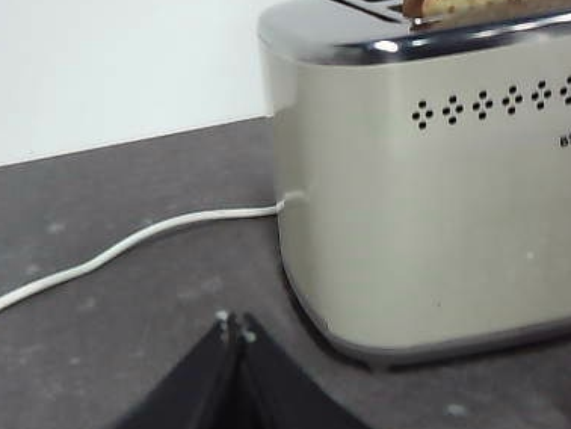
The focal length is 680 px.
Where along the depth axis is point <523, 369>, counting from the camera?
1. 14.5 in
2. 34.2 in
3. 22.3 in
1
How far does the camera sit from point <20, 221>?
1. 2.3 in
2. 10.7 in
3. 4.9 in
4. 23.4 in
4
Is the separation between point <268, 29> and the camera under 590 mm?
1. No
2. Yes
2
